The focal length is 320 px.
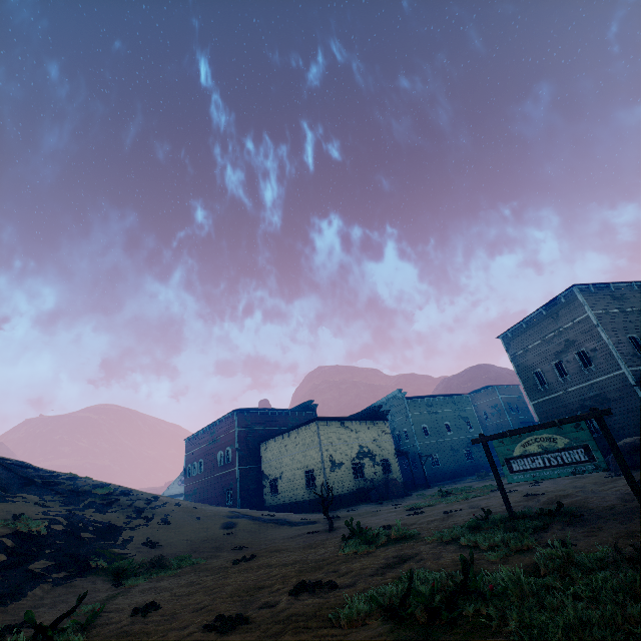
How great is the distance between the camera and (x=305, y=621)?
4500 millimetres

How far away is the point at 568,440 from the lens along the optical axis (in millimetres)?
8023

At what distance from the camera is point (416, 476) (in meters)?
43.9

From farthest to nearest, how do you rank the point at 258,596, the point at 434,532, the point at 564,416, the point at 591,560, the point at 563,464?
the point at 564,416, the point at 434,532, the point at 563,464, the point at 258,596, the point at 591,560

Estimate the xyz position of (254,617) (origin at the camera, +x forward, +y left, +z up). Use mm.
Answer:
(5035, 1031, -4665)

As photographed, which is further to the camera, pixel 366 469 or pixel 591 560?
pixel 366 469

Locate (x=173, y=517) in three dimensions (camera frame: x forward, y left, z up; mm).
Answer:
(17188, 7869, -10554)

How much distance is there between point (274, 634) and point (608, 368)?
81.4 ft

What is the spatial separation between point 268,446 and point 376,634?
3231 cm

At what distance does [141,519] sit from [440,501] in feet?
50.5

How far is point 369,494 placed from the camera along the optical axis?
92.5 ft

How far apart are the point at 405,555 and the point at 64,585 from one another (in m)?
9.97

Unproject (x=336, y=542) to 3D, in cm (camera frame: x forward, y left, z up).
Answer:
(1038, -50, -718)

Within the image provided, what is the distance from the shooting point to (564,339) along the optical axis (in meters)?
23.1

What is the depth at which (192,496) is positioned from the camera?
136 feet

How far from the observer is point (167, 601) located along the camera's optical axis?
6.87 m

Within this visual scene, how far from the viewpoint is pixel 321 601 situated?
518 centimetres

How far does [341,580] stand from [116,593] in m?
6.64

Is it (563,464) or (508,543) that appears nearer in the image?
(508,543)

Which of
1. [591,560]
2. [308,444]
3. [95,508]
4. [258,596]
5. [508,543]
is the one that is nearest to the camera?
[591,560]

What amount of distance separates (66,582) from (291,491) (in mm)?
22248

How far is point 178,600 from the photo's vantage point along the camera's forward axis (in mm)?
6816

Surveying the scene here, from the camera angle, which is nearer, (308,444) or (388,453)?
(308,444)
